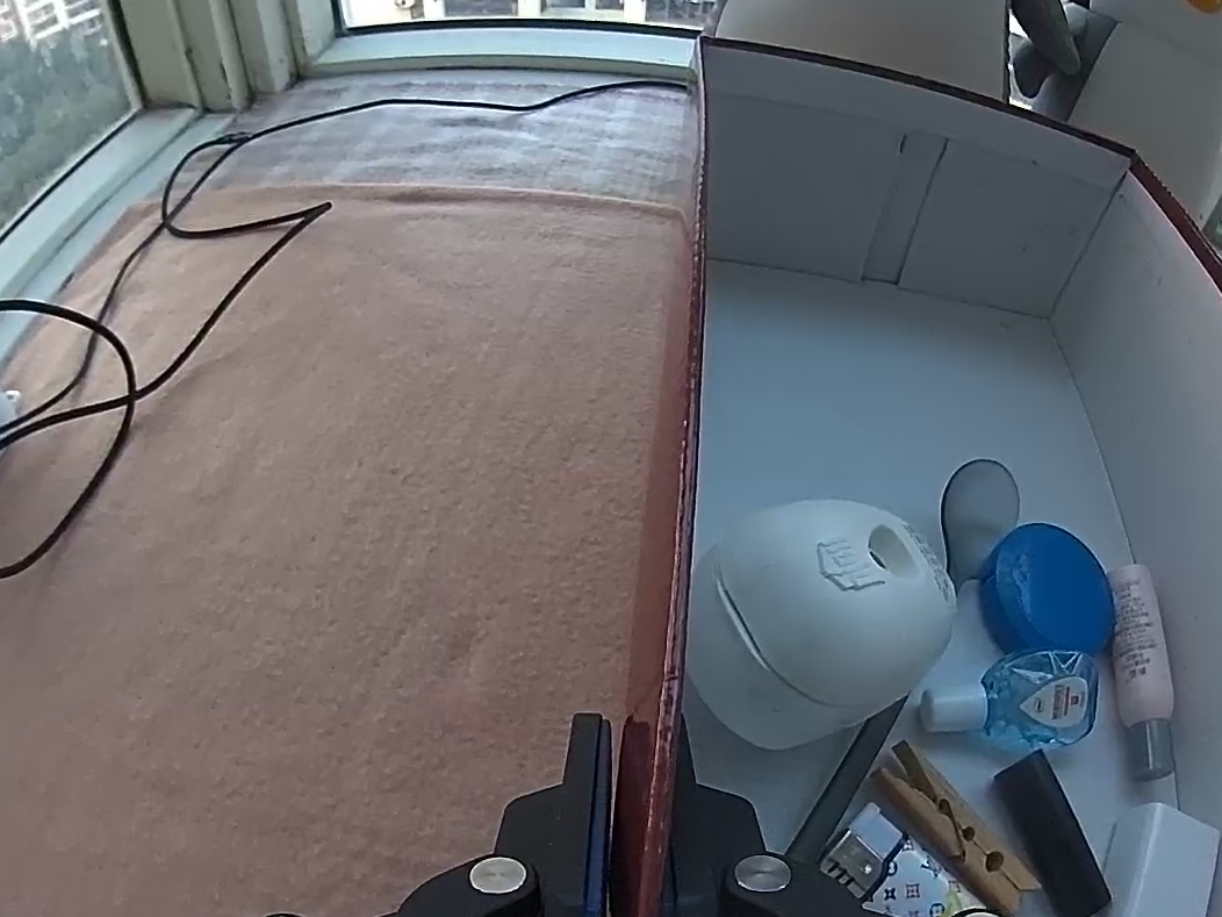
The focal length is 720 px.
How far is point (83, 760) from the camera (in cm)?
17.0
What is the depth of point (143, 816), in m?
0.16
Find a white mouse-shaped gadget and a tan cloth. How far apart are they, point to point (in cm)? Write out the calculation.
White mouse-shaped gadget: at (817, 621), depth ≈ 14.3 cm
Tan cloth: at (294, 534), depth ≈ 21.5 cm
Offset across the image ≈ 14.8 cm
Depth offset = 21.5 − 14.3 = 7.2 cm
Total distance = √(offset across the image² + depth offset²) = √(14.8² + 7.2²) = 16.5 cm
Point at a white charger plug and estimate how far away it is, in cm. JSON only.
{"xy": [1159, 882], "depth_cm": 14.2}
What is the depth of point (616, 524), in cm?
22.2
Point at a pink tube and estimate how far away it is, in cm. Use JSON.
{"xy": [1138, 656], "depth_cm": 18.5}
